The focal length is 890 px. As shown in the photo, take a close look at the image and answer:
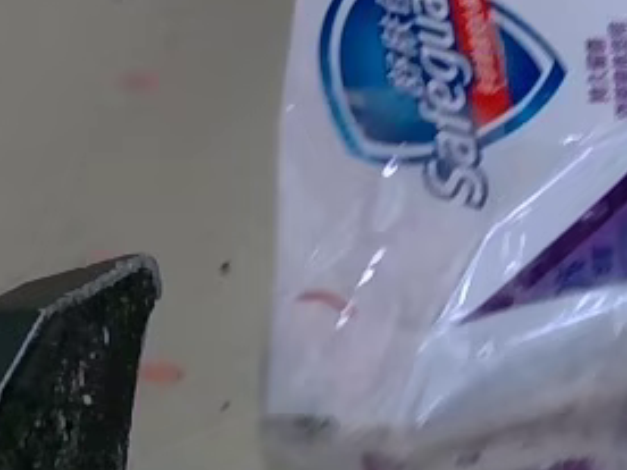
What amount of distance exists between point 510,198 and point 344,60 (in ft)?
0.086

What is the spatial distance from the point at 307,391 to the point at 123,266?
0.026m

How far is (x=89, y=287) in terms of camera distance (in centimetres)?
8.6

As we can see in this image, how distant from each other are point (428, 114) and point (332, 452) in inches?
1.54

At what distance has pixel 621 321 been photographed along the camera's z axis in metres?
0.085

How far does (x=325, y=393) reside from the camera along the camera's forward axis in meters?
0.083

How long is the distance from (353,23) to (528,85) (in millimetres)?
22

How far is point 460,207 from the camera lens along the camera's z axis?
9.3 cm

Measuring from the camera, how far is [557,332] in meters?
0.084

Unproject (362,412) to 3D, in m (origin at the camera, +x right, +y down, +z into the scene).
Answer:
(0.004, 0.016, 0.082)

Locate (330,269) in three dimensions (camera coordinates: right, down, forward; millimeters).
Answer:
(2, 3, 90)

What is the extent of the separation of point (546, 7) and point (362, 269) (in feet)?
0.141

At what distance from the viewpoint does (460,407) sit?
82 mm

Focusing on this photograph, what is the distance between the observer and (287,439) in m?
0.083

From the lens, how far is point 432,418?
82 mm

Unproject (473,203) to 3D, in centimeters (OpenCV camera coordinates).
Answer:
(1.7, -0.3, 9.3)

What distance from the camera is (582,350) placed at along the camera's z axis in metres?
0.083
